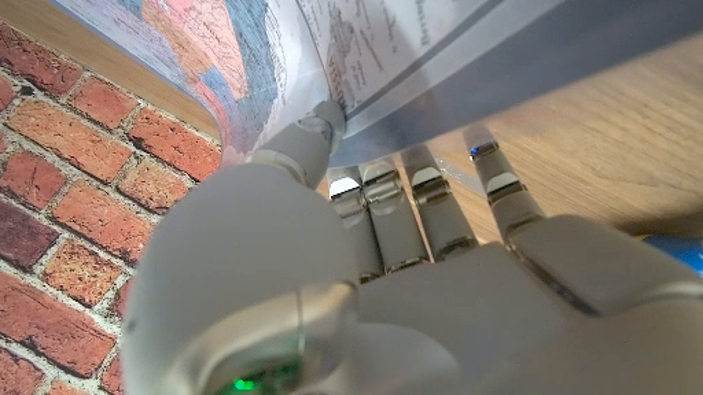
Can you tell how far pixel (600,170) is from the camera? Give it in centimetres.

~17.5 centimetres

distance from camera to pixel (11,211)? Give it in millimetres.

~442 millimetres

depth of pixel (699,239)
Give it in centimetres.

~16.7 centimetres

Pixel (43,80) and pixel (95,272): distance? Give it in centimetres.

~30.1 centimetres

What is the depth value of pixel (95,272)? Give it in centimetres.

~43.9 centimetres

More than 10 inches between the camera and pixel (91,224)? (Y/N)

Y

